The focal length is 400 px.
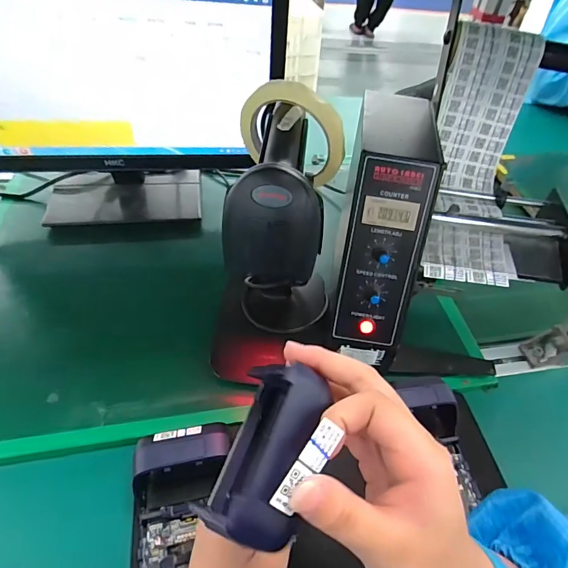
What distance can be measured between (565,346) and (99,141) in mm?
639

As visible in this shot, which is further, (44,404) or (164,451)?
(44,404)

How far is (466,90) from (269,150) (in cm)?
22.1

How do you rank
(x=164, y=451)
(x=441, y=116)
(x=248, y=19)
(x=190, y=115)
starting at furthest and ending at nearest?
(x=190, y=115) → (x=248, y=19) → (x=441, y=116) → (x=164, y=451)

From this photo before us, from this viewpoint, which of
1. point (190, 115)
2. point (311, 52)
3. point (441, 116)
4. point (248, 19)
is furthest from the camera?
point (311, 52)

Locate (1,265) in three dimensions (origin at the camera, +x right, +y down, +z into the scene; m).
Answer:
(-0.370, -0.023, 0.566)

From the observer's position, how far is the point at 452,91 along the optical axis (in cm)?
39.2

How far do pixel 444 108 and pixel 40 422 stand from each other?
0.492 meters

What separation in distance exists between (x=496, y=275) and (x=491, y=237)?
0.144ft

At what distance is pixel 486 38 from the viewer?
376 mm

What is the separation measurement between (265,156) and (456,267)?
0.203 metres

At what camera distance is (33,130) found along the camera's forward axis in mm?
530

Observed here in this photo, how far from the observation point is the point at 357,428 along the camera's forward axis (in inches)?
6.71

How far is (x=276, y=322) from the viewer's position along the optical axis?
45.2 centimetres

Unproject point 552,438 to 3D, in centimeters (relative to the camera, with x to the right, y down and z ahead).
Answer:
(34.4, 19.8, 48.3)

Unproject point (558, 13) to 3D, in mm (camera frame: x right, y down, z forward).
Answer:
(687, -674, 980)

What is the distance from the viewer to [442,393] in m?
0.379

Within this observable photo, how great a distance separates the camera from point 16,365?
1.443 ft

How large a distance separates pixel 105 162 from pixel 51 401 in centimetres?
31.6

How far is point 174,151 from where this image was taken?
0.565m

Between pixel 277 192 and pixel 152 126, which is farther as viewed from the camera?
pixel 152 126

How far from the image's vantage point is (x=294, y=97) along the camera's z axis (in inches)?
13.43

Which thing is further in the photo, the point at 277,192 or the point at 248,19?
the point at 248,19
